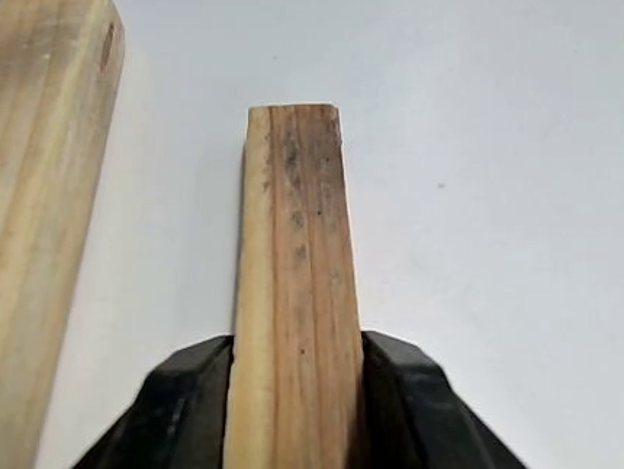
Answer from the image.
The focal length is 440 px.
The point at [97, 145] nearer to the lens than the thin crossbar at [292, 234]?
No
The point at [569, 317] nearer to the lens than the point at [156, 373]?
No
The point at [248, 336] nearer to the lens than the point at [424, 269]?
Yes
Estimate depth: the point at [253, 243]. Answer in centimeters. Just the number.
10.5
